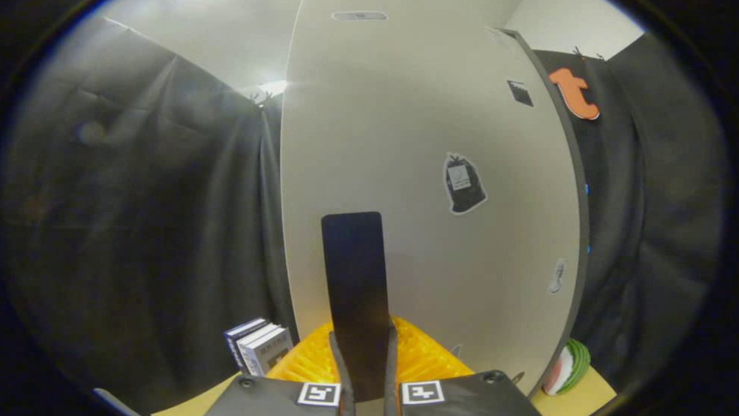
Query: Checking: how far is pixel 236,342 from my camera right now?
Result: I'd estimate 17.3 inches.
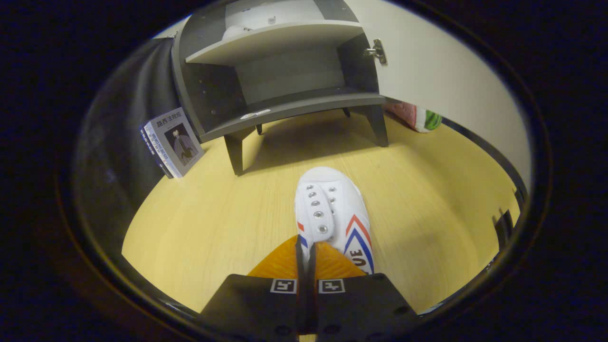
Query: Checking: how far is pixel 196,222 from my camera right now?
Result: I'd estimate 9.1 inches.
